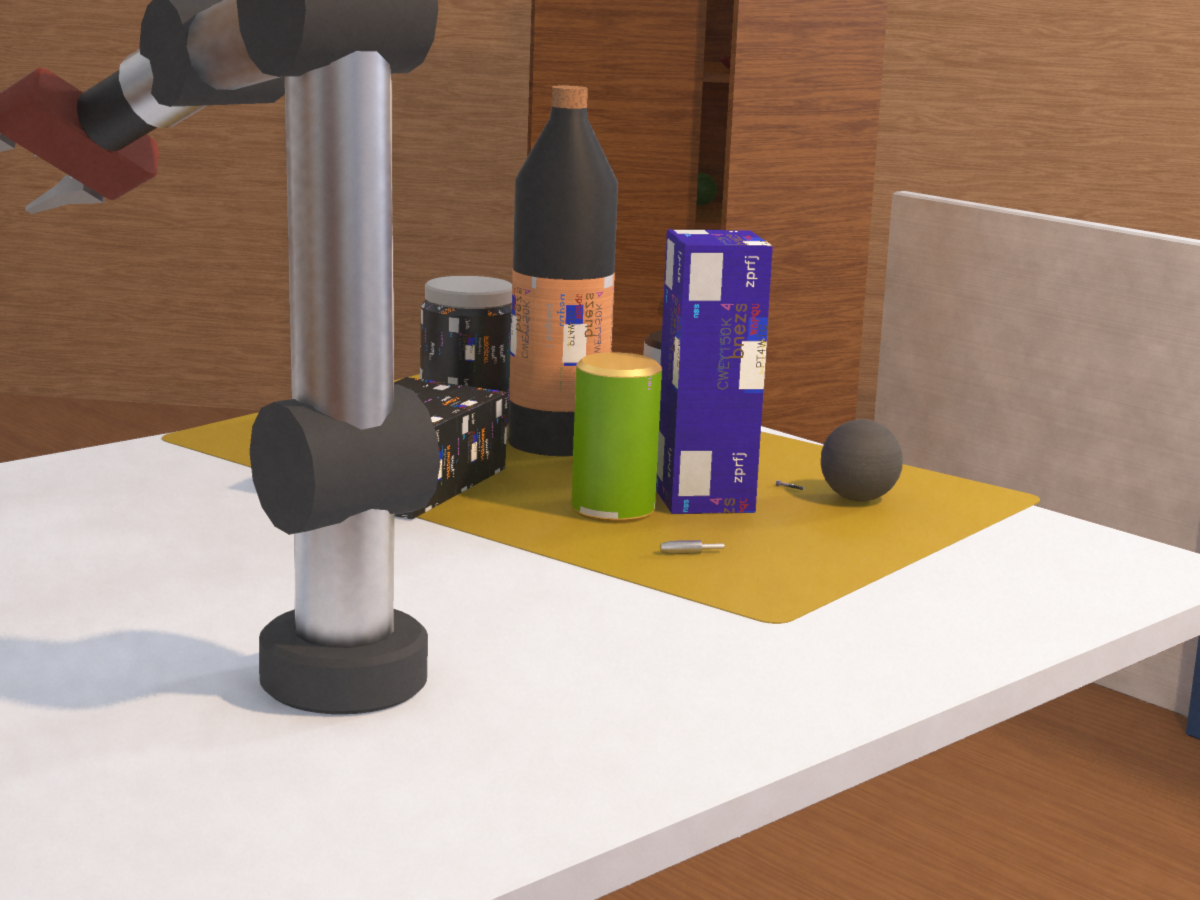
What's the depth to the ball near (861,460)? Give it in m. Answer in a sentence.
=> The estimated depth of the ball near (861,460) from the camera is 1.54 meters.
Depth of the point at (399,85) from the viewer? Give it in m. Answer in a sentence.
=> The distance between the lens and the point at (399,85) is 4.42 meters.
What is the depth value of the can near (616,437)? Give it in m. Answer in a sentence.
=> The estimated depth of the can near (616,437) from the camera is 1.47 meters.
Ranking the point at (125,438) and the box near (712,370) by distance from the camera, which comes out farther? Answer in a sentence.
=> From the camera's viewpoint, the farther of the point at (125,438) and the box near (712,370) is the point at (125,438).
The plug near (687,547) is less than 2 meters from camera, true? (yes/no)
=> yes
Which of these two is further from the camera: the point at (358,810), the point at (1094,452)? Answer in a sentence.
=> Comparing how far the point at (358,810) and the point at (1094,452) are from the camera, the farther is the point at (1094,452).
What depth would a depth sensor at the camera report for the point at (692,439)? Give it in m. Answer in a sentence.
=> The z-distance from the camera to the point at (692,439) is 1.51 meters.
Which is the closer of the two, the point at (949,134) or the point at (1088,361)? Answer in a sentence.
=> In this photo, of the point at (949,134) and the point at (1088,361), the one closer to the camera is the point at (1088,361).
